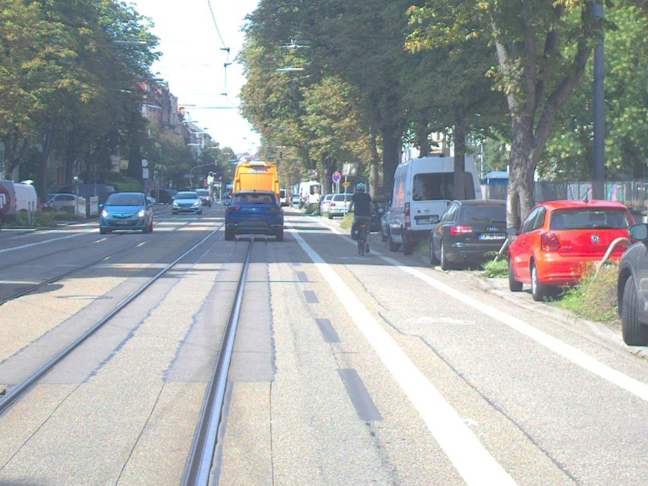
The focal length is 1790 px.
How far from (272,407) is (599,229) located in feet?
46.0

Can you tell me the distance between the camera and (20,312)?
20.6m

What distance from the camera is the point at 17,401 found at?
41.0 feet

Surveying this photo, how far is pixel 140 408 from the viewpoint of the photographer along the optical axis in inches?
474

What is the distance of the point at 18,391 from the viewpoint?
13.1 meters

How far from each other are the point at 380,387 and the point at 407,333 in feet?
16.2

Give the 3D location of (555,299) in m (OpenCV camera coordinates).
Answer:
(3.34, 0.81, 25.89)

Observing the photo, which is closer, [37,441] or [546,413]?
[37,441]

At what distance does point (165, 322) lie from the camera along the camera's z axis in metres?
19.5

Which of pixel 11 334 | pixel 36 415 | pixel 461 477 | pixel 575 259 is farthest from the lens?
pixel 575 259

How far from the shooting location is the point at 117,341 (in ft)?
56.5

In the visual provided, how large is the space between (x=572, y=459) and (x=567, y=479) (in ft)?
2.68

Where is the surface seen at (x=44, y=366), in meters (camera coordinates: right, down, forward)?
(-2.30, 1.01, 14.74)

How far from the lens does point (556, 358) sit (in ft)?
54.2

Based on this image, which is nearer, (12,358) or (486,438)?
(486,438)

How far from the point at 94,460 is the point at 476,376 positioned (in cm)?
527

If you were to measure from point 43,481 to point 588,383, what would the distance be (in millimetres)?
6424

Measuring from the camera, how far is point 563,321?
21.0 meters

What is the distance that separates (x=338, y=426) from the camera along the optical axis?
11.3 metres

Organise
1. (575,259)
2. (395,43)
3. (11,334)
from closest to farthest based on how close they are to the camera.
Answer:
(11,334) < (575,259) < (395,43)

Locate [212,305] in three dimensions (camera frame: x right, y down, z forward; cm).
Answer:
(-138, 77, 2234)

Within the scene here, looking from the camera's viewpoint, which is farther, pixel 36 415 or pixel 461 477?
pixel 36 415

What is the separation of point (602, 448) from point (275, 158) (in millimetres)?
61975
